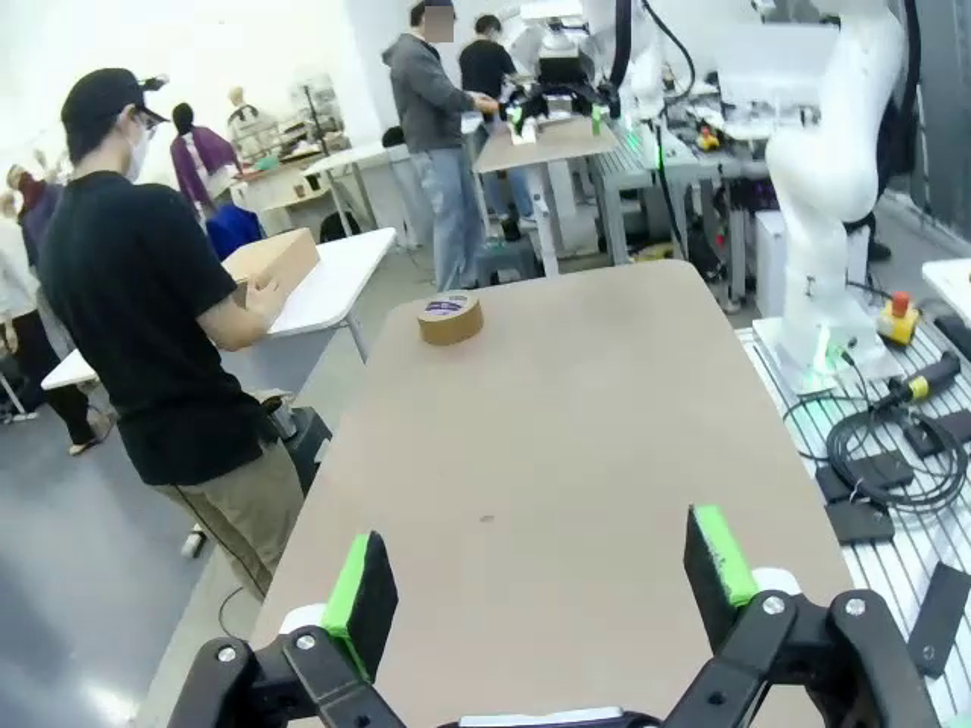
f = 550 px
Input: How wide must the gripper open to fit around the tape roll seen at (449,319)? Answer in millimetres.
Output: 104 millimetres
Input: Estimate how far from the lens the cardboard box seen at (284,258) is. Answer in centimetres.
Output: 134.6 centimetres
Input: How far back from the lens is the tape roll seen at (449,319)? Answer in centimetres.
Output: 89.3 centimetres
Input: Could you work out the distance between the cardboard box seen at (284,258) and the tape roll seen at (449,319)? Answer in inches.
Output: 26.7 inches
